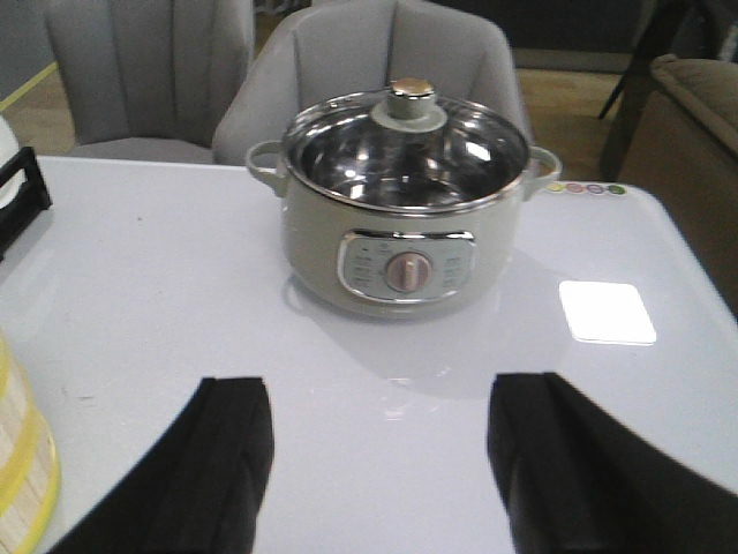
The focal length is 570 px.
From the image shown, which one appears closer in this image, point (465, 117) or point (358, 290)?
point (358, 290)

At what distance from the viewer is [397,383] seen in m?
0.508

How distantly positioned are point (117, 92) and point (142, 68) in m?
0.089

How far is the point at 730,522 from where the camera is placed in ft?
0.217

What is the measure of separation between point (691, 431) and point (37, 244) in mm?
677

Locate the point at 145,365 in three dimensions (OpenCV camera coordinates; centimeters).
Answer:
(-19.7, 9.1, 51.2)

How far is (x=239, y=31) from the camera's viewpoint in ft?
3.954

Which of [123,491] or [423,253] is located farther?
[423,253]

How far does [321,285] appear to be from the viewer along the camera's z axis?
0.542m

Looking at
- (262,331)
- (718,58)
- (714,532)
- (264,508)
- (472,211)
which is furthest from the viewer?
(718,58)

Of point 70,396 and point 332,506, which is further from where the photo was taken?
point 70,396

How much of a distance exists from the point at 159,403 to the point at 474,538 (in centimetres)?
27.2

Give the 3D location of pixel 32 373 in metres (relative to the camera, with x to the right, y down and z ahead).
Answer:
(-0.289, 0.095, 0.499)

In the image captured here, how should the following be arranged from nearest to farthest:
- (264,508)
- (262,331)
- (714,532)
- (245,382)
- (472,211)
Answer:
(714,532), (245,382), (264,508), (472,211), (262,331)

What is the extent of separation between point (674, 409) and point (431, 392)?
0.210 meters

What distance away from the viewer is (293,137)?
1.827 feet

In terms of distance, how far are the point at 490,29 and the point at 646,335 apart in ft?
1.711

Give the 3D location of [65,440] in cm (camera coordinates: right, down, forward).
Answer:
(-23.5, 13.8, 44.9)

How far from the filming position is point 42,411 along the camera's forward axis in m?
0.469

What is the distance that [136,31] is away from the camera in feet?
4.399

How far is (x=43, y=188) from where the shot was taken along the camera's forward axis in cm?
67.2

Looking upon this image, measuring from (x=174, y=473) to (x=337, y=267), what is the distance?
427 millimetres

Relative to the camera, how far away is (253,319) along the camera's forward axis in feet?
1.846
